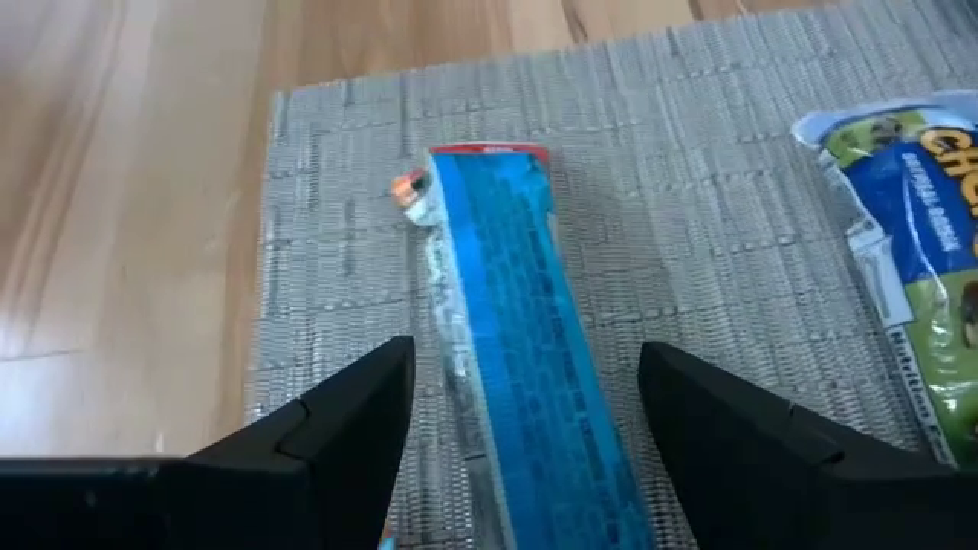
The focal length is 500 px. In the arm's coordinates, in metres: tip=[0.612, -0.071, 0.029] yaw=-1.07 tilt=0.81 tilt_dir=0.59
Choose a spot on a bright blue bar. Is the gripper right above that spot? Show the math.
Bright blue bar: pixel (512, 306)
Going straight down, the gripper lands at: (538, 365)
Error right in the image ≈ -0.005 m
Error up in the image ≈ 0.010 m
Image right, in the arm's axes = (cos(yaw), sin(yaw)) = (cos(-1.07), sin(-1.07)) = (0.480, -0.877)
Image up, in the arm's axes = (-sin(yaw), cos(yaw)) = (0.877, 0.480)
Move = error right × image right + error up × image up = -0.005 × (0.480, -0.877) + 0.010 × (0.877, 0.480) = (0.006, 0.009) m
Target = tip + move = (0.612, -0.071) + (0.006, 0.009) = (0.618, -0.062) m
Length of the move = √(0.006² + 0.009²) = 0.011 m
Lined up (within 0.02 m)? 0.011 < 0.02, so yes
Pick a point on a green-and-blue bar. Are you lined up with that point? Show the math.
Green-and-blue bar: pixel (917, 229)
Going straight down, the gripper lands at: (538, 365)
Error right in the image ≈ 0.080 m
Error up in the image ≈ 0.023 m
Image right, in the arm's axes = (cos(yaw), sin(yaw)) = (cos(-1.07), sin(-1.07)) = (0.480, -0.877)
Image up, in the arm's axes = (-sin(yaw), cos(yaw)) = (0.877, 0.480)
Move = error right × image right + error up × image up = 0.080 × (0.480, -0.877) + 0.023 × (0.877, 0.480) = (0.059, -0.059) m
Target = tip + move = (0.612, -0.071) + (0.059, -0.059) = (0.671, -0.130) m
Length of the move = √(0.059² + (-0.059)²) = 0.083 m
Lined up (within 0.02 m)? 0.083 ≥ 0.02, so no
